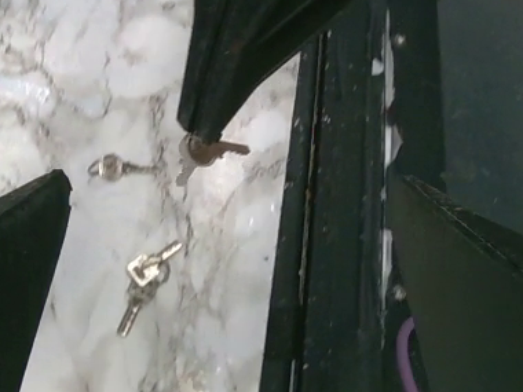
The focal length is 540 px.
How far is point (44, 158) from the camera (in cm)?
37.5
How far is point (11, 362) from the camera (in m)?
0.11
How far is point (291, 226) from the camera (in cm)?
41.8
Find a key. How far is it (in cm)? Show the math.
Position in the image: (112, 168)
Edge pixels: (88, 167), (156, 167)
Size in the image = 156 - 88 = 68 px
Actual size ≈ 4.8 cm
Depth = focal length × actual size / size in the image = 540 × 4.8 / 68 = 38.1 cm
